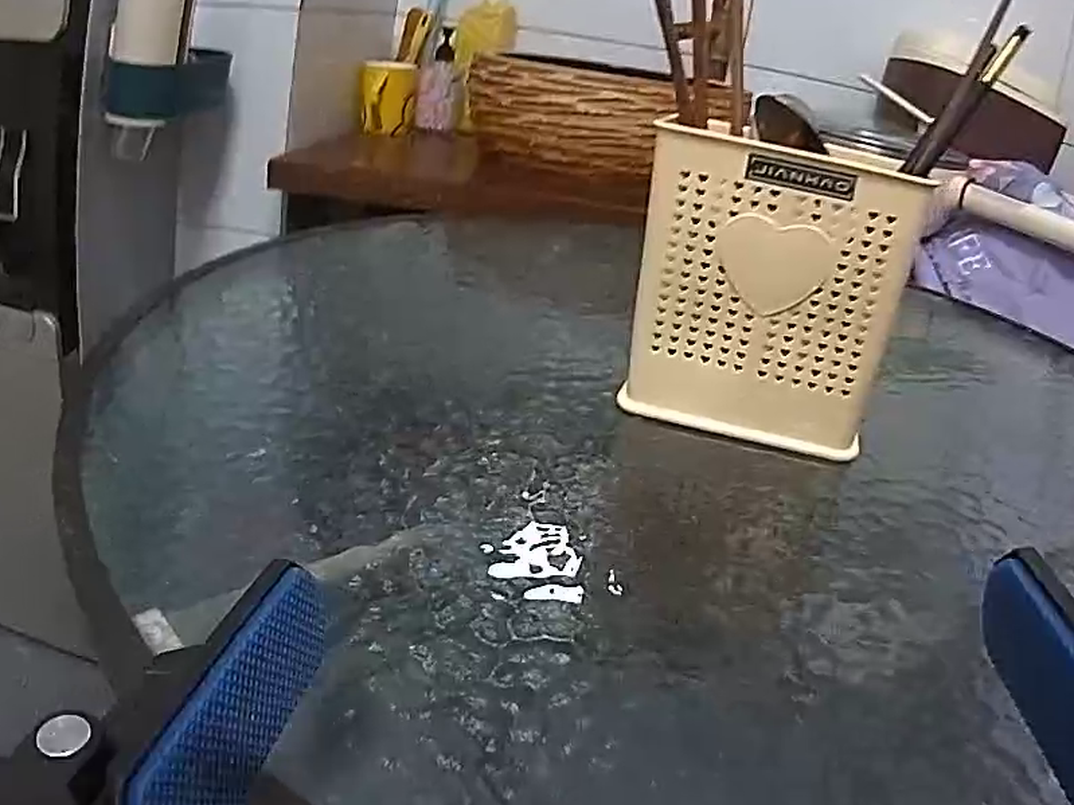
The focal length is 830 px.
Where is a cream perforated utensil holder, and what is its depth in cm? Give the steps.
Position in the image: (773, 253)
Opposite edges: (641, 261), (892, 320)
Apparent size = sqrt((892 - 641)^2 + (320 - 261)^2) = 258 px
Physical size ≈ 13.1 cm
Depth = focal length * physical size / apparent size = 830 * 13.1 / 258 = 42.1 cm
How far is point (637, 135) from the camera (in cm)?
95.5
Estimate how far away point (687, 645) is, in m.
0.28
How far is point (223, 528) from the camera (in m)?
0.28
